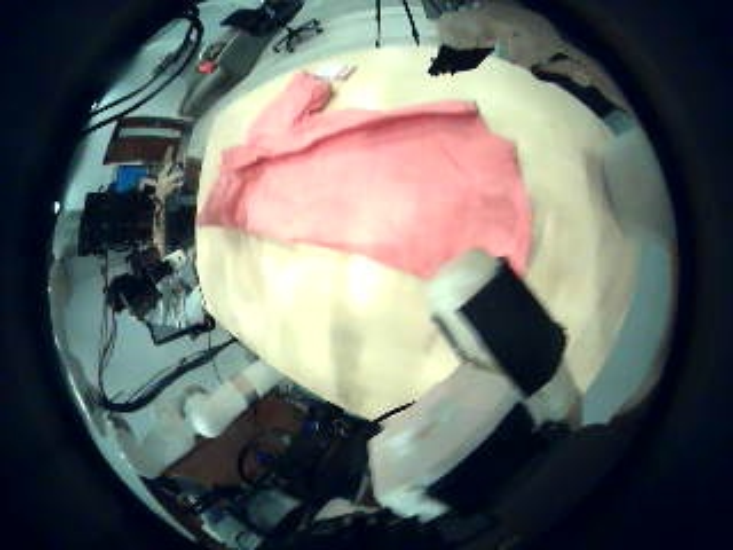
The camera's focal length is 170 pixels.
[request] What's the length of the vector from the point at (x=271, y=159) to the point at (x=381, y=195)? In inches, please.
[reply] 8.6 in.
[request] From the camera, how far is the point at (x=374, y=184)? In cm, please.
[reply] 21.7 cm.
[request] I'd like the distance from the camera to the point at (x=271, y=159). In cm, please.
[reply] 25.6 cm.
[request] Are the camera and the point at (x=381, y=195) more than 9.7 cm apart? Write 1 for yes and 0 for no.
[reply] 1
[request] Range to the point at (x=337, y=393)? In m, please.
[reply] 0.336 m.
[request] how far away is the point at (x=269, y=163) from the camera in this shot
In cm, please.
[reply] 26.1 cm.
